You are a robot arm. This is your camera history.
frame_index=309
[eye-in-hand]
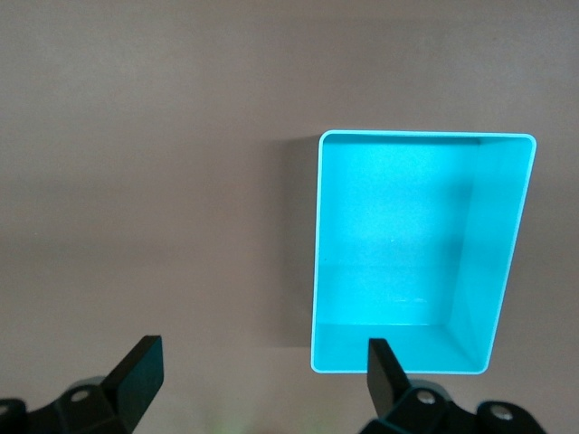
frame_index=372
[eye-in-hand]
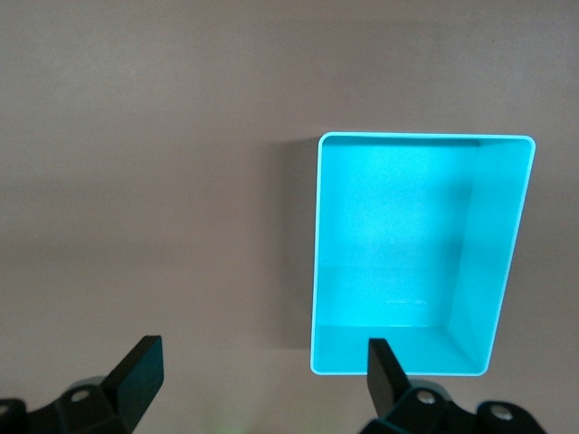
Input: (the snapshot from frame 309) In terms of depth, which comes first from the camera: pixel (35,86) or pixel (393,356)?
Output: pixel (393,356)
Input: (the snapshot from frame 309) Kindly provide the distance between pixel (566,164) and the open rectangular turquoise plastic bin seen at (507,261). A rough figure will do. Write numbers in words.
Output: nineteen centimetres
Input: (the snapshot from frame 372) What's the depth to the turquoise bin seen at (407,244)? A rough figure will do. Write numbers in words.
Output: fifty-two centimetres
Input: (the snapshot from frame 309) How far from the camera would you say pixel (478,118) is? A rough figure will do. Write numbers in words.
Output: forty-seven centimetres
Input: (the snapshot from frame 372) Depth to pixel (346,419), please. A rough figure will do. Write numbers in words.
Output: sixty-one centimetres
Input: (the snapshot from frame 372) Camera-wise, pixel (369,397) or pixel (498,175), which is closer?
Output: pixel (498,175)
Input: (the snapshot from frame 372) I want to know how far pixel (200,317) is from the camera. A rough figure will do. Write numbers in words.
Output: fifty-six centimetres
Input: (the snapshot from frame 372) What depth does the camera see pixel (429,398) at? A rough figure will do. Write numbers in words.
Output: ten centimetres
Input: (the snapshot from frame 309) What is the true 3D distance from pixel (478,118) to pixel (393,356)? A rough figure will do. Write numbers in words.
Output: forty-four centimetres
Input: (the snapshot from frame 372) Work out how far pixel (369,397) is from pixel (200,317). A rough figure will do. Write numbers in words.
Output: thirty-two centimetres
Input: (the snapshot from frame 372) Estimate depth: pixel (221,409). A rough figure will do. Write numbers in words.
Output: sixty-one centimetres
